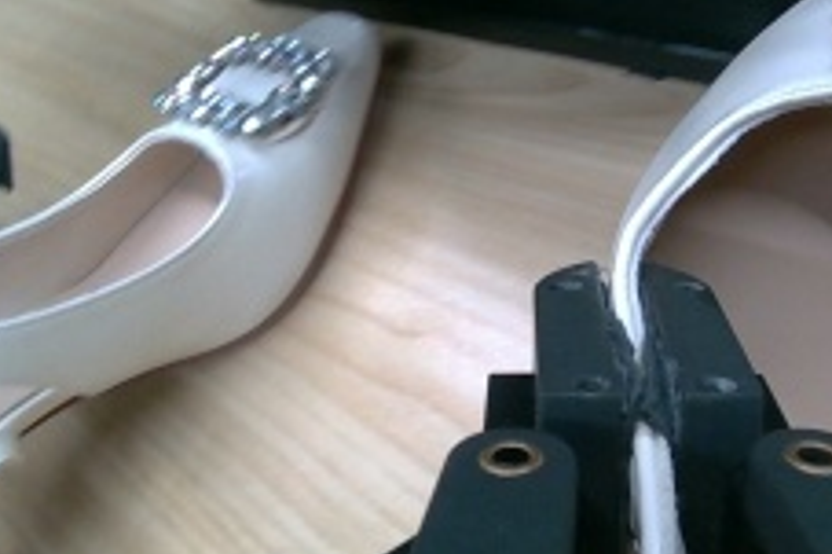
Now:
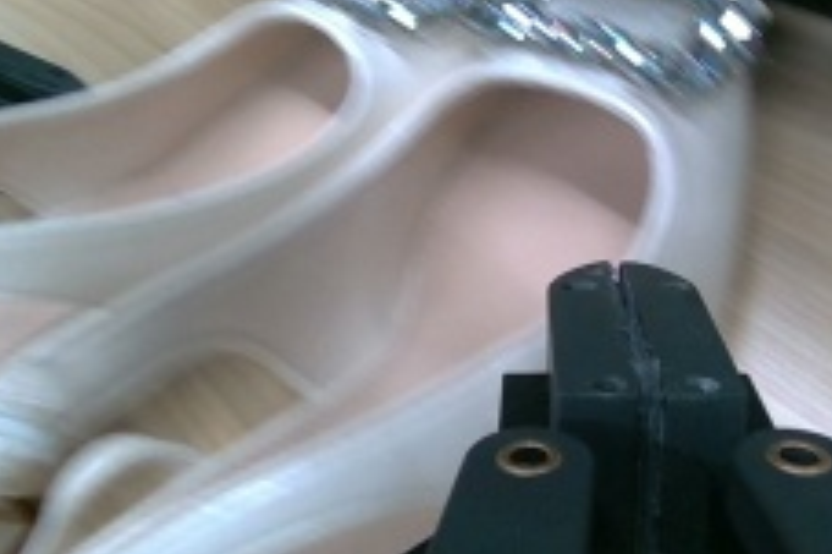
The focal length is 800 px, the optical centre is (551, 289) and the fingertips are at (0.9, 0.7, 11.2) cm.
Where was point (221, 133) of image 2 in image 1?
[138, 237]
